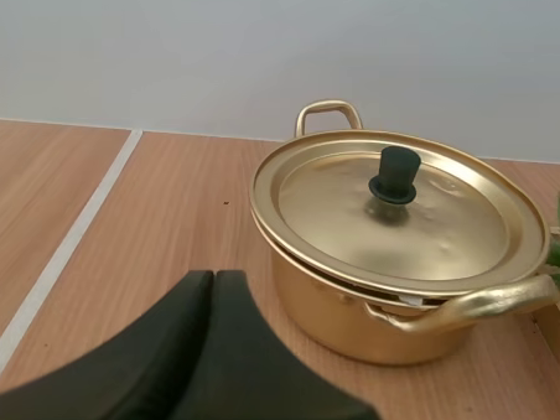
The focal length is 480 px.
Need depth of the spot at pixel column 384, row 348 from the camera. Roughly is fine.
26 cm

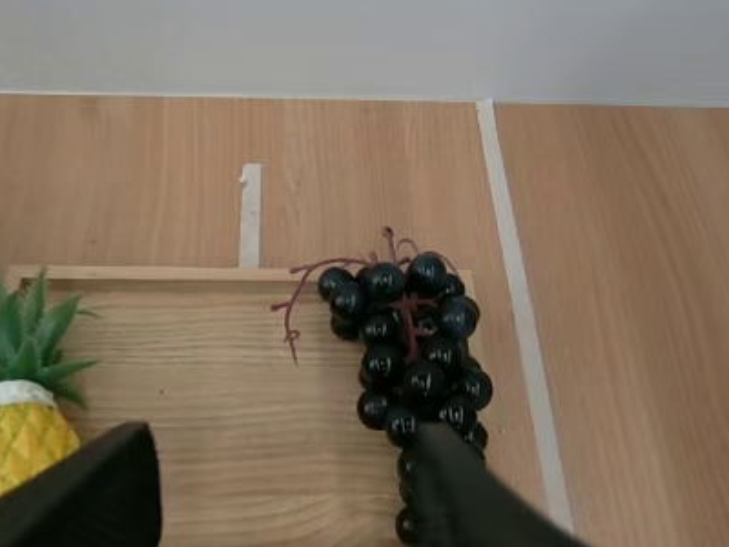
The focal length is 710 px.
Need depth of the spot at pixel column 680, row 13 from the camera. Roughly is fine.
45 cm

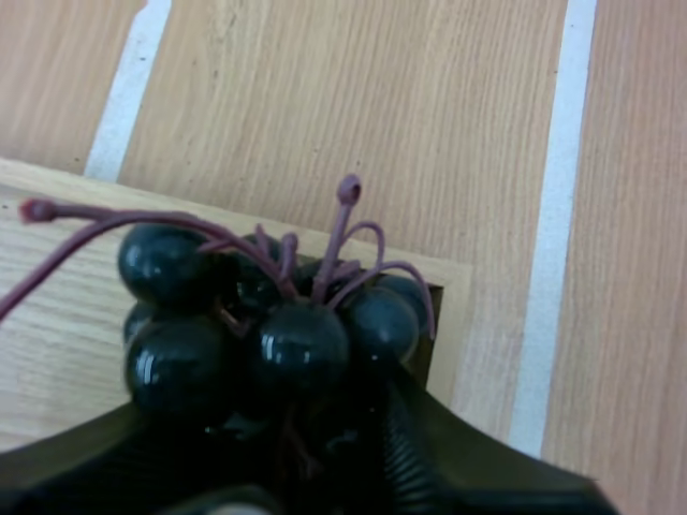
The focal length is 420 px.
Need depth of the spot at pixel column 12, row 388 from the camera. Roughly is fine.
12 cm

